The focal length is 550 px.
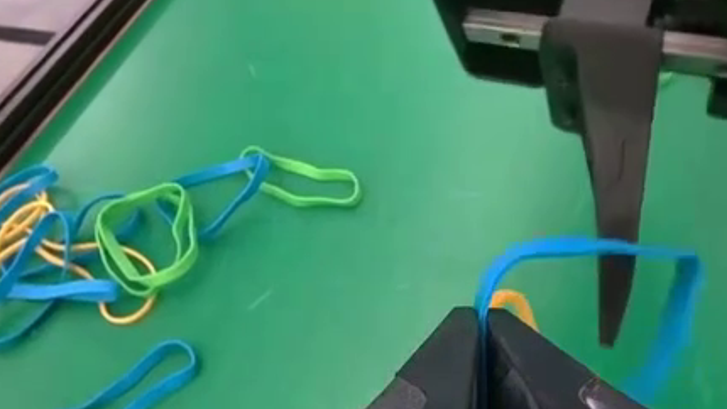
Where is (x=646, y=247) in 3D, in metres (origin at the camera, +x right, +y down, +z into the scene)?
(0.125, 0.019, 0.228)

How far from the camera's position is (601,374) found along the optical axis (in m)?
0.221

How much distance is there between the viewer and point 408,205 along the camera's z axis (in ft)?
0.961

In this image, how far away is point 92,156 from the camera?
362mm

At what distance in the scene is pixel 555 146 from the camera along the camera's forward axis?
29.6cm

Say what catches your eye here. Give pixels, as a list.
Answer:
- yellow band [513, 301]
- blue rubber band [592, 247]

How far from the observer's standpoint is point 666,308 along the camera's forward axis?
229 millimetres

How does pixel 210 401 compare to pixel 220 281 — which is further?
pixel 220 281

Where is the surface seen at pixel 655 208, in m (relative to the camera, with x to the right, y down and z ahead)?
(0.147, 0.002, 0.261)

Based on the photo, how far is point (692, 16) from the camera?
135 millimetres

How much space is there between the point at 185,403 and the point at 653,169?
10.17 inches

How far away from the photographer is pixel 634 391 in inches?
8.29

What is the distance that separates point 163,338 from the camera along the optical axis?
0.276 m

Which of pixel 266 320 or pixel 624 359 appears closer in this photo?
pixel 624 359

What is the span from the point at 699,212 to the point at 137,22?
0.407 m

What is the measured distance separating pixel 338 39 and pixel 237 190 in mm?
134

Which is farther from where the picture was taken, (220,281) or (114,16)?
(114,16)

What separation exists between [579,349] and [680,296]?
0.173 feet
